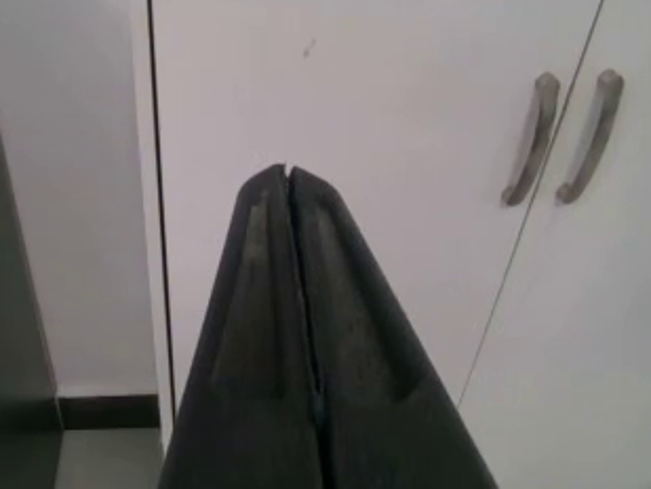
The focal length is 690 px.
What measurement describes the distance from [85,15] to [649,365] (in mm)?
639

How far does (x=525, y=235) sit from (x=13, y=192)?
525 millimetres

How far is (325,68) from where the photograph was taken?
416mm

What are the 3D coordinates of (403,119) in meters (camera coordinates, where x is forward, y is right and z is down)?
(0.453, 0.049, -0.081)

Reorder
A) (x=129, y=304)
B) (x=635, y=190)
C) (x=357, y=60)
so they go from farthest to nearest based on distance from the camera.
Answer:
(x=129, y=304)
(x=635, y=190)
(x=357, y=60)

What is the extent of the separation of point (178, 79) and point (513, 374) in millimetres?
466

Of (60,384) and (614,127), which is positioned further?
(60,384)

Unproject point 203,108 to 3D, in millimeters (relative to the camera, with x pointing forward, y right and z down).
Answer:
(417, -76, -84)

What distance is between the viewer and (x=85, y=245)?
0.793 metres

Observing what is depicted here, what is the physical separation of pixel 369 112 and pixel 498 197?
13.3 cm

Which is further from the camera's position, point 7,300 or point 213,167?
point 7,300

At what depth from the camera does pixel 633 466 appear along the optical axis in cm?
86.8

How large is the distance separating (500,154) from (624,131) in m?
0.097

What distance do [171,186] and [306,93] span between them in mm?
110

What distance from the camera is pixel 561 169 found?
1.745 ft

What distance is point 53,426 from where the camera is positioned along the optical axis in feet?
3.087

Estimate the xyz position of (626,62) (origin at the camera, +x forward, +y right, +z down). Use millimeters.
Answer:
(472, 194, -119)

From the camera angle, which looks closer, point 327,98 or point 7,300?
point 327,98

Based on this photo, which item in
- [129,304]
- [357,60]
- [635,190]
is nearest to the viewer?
[357,60]

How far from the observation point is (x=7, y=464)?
28.35 inches

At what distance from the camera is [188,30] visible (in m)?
0.380

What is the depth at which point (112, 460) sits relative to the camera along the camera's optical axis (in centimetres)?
99.3

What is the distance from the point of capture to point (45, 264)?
802 mm
